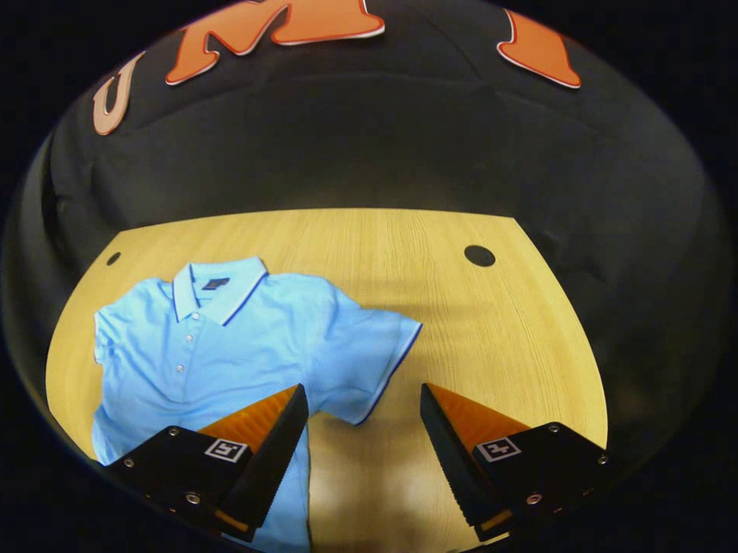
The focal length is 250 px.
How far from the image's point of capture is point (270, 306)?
27.2cm

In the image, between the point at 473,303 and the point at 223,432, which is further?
the point at 473,303

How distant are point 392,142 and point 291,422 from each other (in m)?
0.40

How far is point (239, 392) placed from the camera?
0.19 meters

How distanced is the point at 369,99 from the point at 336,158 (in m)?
0.13

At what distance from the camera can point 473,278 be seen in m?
0.31

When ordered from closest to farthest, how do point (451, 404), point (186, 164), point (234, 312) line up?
point (451, 404), point (234, 312), point (186, 164)

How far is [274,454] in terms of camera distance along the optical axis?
0.239 ft

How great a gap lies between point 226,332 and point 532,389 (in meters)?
0.35

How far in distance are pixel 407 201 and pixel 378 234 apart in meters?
0.11

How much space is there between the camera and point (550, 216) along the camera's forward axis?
40.5 centimetres

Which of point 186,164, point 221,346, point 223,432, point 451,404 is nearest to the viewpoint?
point 223,432

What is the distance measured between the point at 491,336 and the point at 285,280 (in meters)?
0.26

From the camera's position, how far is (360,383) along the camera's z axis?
0.21 m

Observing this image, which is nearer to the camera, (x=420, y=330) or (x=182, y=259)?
(x=420, y=330)

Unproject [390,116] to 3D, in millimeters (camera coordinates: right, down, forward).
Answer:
(34, -265, 288)

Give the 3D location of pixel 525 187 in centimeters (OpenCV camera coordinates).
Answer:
(29.6, -19.2, 37.0)

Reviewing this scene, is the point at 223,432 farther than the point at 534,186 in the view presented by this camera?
No

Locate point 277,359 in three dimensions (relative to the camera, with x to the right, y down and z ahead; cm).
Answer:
(-9.3, 9.6, 22.8)

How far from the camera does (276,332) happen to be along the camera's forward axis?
0.25 m

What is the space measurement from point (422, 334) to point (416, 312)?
32 mm

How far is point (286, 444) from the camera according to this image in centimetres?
8.9

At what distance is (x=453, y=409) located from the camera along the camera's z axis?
105mm
